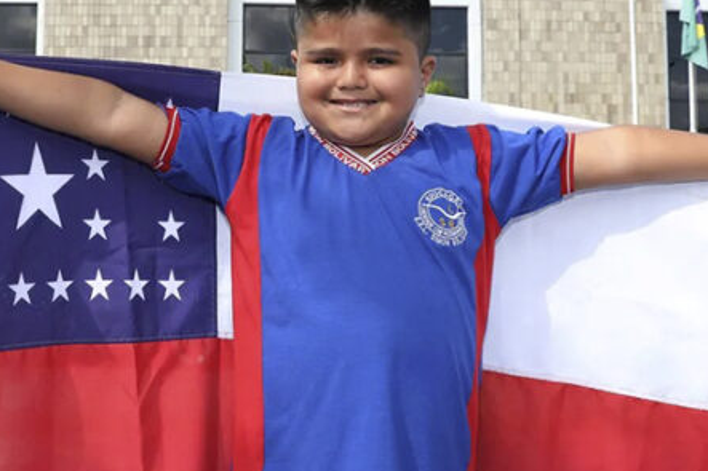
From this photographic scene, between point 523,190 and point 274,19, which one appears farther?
point 274,19

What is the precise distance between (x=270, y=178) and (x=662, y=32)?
2077 cm

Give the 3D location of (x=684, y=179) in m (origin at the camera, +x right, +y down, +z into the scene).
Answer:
(0.93, -0.16, 2.52)

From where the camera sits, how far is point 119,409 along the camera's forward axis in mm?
2428

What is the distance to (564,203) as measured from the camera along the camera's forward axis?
2.70 metres

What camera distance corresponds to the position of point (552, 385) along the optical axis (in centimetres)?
269

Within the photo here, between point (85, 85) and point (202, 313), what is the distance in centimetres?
72

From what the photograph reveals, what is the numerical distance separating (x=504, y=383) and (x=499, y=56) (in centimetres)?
1900

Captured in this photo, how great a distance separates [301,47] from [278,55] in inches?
753

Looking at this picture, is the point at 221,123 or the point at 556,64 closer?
the point at 221,123

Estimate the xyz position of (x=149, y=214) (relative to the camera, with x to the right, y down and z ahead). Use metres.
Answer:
(-0.56, -0.06, 2.46)

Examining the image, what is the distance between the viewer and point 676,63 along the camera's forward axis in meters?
21.7

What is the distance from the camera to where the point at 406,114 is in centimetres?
224

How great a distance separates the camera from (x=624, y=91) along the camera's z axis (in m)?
20.8

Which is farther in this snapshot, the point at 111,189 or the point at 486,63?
the point at 486,63

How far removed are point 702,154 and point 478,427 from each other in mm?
1002

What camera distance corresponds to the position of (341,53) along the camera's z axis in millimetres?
2186

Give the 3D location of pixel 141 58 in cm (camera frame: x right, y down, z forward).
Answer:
(-498, -415, 2076)

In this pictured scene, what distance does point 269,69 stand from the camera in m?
18.0

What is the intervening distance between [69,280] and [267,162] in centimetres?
64

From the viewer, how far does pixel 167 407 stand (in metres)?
2.48
